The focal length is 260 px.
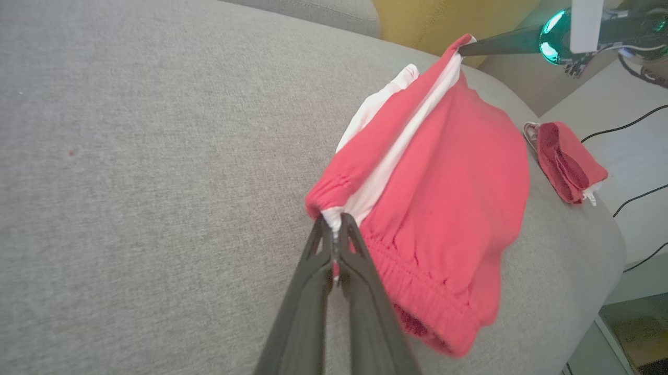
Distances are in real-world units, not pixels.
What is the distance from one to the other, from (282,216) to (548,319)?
0.274 metres

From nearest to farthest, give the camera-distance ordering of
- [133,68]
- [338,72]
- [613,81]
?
[133,68]
[338,72]
[613,81]

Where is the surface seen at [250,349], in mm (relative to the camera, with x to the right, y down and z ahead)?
(-40, 77, 117)

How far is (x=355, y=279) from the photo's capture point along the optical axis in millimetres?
72

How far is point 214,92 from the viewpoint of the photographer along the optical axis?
0.185m

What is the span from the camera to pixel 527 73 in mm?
671

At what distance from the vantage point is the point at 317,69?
0.257 meters

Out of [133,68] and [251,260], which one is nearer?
[251,260]

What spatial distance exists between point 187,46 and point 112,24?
54mm

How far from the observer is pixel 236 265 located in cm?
13.1

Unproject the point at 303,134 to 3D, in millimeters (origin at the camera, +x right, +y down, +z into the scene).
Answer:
(-23, -41, 198)

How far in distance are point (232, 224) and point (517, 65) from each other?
0.852 meters

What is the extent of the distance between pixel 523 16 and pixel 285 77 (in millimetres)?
714

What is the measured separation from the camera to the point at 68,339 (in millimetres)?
92

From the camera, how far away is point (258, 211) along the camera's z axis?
151mm

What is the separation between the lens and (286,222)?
0.509 ft

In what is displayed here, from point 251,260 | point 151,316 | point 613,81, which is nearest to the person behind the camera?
point 151,316

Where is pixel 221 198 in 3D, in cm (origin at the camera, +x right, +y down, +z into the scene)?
(-6.4, 0.7, 14.6)

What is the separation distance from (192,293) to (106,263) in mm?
40

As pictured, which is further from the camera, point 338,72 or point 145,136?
point 338,72

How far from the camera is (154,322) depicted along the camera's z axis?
0.106 metres

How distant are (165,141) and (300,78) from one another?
0.131m

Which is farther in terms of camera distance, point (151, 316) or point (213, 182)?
point (213, 182)
